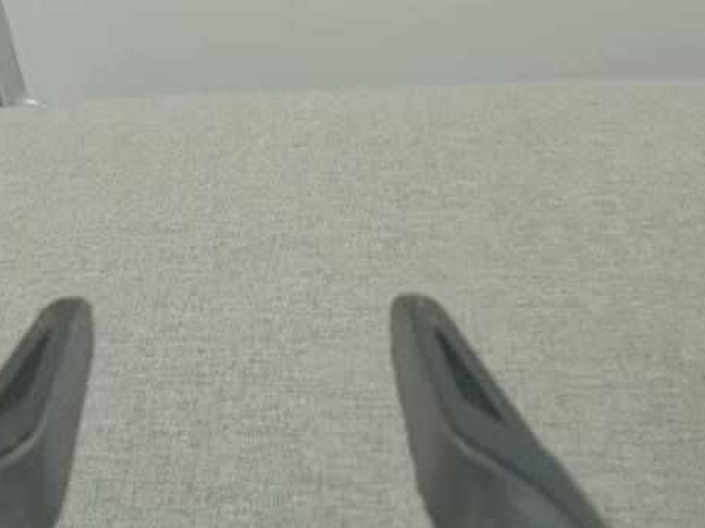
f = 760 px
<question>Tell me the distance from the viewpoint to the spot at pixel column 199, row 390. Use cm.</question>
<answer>Estimated at 23.2 centimeters.</answer>
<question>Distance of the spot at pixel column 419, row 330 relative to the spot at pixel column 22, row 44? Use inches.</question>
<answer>About 26.5 inches.</answer>
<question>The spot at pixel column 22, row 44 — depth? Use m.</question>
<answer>0.658 meters, roughly.</answer>
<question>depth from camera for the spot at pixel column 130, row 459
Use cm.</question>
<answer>Maybe 21.2 centimeters.</answer>
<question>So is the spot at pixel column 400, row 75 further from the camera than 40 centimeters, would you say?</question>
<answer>yes</answer>
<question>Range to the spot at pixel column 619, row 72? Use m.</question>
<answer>Looks like 0.650 meters.</answer>
